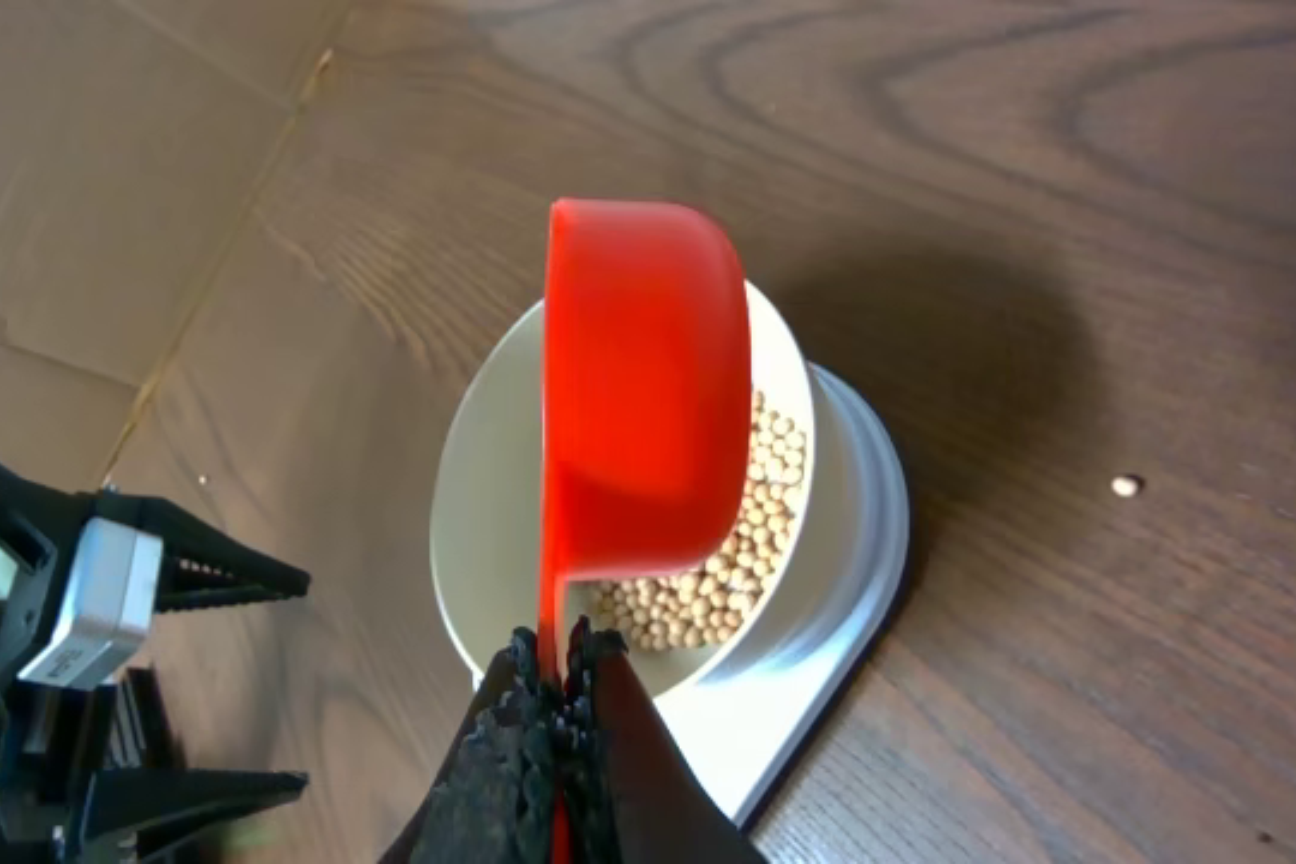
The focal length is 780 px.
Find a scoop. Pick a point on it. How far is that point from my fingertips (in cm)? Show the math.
Where the fingertips would meet: at (535, 713), depth ≈ 9.5 cm
Scoop: at (644, 411), depth ≈ 9.5 cm
Ahead = object depth − fingertip depth = 9.5 − 9.5 = 0.0 cm
Right of the fingertips ≈ 1.3 cm
Down from the fingertips ≈ -3.7 cm
Total distance = √(ahead² + right² + down²) = √(0.0² + 1.3² + (-3.7)²) = 3.9 cm
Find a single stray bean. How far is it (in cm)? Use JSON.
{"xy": [1126, 488], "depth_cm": 24.9}
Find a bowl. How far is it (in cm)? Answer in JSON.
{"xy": [469, 481], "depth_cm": 33.1}
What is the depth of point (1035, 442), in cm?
27.2
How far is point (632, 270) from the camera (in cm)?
10.1
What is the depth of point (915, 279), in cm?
32.2
